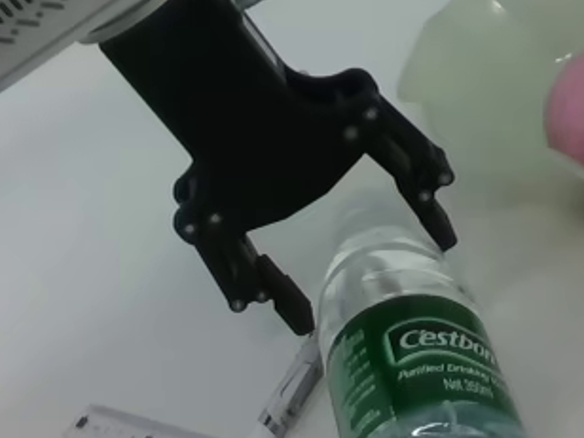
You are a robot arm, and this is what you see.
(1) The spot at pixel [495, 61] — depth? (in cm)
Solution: Maybe 53 cm.
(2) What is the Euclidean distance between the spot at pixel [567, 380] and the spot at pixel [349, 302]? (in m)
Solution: About 0.09 m.
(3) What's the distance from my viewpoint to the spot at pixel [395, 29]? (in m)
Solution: 0.67 m, roughly.
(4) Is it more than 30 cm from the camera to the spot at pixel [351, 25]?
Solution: yes
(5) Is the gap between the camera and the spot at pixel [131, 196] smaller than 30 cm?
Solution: no
